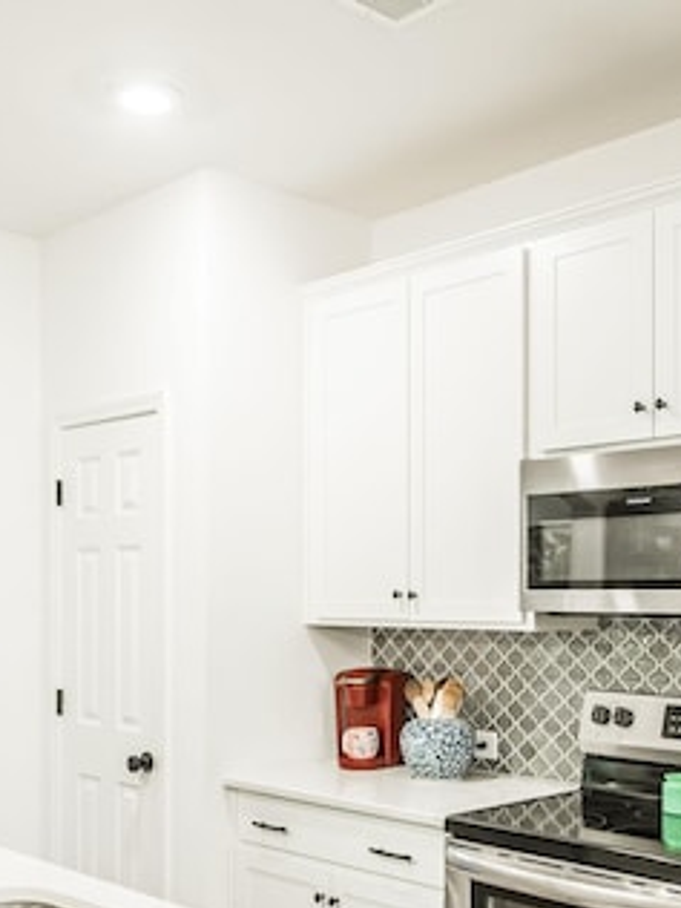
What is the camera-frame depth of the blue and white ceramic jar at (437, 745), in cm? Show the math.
Edges: (400, 748), (475, 748)
Real size across the line of sight ~ 22.2 cm
Apparent size = 475 - 400 = 75 px
Focal length ~ 1150 px
Depth = focal length * real size / apparent size = 1150 * 22.2 / 75 = 340.4 cm
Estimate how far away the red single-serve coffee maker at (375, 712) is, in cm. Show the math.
Edges: (370, 666), (370, 770)
Real size across the line of sight ~ 32.8 cm
Apparent size = 770 - 666 = 104 px
Depth = focal length * real size / apparent size = 1150 * 32.8 / 104 = 362.7 cm
